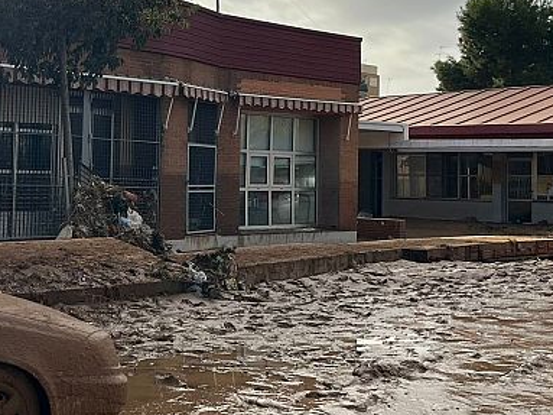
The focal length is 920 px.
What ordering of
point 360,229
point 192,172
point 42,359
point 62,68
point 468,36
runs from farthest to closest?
1. point 468,36
2. point 360,229
3. point 192,172
4. point 62,68
5. point 42,359

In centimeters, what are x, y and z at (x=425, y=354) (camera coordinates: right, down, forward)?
(133, 131, 835)

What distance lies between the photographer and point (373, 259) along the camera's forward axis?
15199 millimetres

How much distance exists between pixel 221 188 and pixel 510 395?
12.3 meters

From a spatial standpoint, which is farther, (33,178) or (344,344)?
(33,178)

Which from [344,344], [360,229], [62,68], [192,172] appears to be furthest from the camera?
[360,229]

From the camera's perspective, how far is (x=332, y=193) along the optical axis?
70.3ft

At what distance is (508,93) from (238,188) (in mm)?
17063

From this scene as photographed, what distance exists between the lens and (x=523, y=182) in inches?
1166

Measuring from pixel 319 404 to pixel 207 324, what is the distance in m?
3.02

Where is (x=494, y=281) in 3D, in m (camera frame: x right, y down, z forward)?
(3.31, 1.11, 14.16)

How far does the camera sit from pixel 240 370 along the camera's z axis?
7428mm

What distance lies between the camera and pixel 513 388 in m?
7.25

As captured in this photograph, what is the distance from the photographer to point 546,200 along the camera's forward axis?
29030 millimetres

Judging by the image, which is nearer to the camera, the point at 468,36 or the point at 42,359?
the point at 42,359

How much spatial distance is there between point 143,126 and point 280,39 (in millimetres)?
4465

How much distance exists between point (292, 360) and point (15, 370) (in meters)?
3.50

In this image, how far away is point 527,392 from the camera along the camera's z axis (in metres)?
7.12

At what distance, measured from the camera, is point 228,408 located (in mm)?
6283

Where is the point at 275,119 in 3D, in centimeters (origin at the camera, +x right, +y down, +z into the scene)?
(-4, -198, 2055)

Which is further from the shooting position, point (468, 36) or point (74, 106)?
point (468, 36)

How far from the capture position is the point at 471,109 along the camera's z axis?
32.0m

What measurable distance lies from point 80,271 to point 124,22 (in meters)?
3.52
